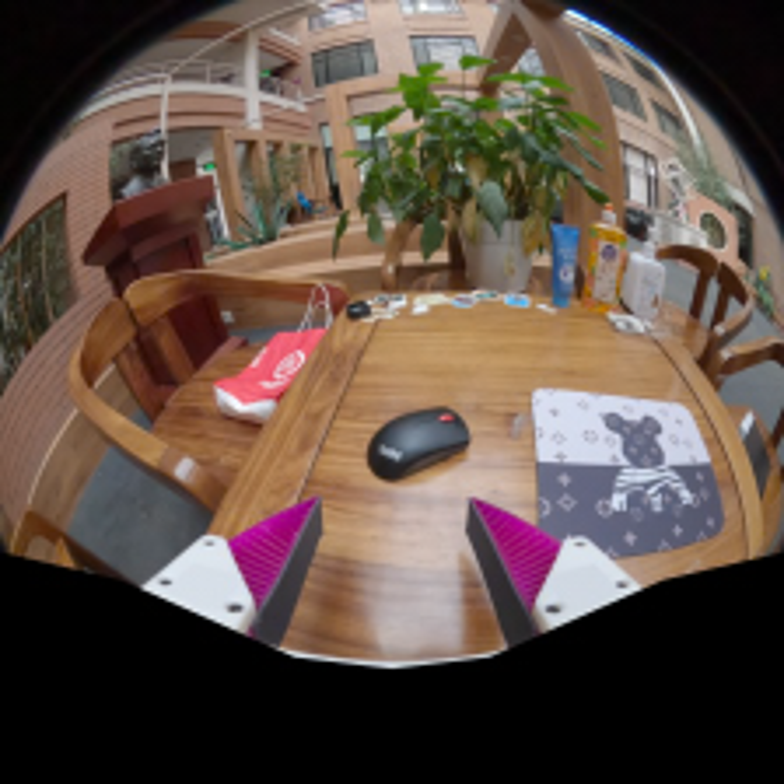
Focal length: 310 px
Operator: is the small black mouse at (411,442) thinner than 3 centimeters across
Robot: no
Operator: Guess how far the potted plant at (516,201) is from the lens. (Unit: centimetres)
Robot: 78
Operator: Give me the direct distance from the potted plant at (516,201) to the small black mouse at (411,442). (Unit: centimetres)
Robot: 91
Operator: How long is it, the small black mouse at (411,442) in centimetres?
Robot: 9
